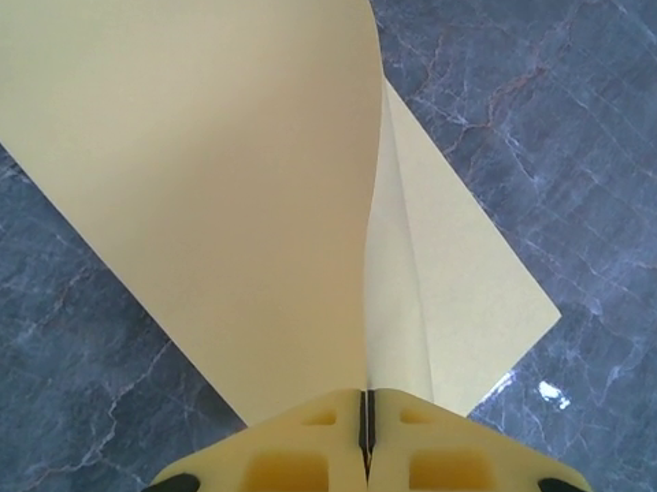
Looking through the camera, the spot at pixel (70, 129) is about 13.5cm away.
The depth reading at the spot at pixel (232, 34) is 14.7cm.
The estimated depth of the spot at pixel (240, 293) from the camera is 14.2cm.
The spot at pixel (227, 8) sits 14.8cm from the camera.
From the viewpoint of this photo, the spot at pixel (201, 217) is 14.1cm away.
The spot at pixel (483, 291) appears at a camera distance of 16.0cm.
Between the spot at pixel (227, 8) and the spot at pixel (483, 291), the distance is 11.0cm.
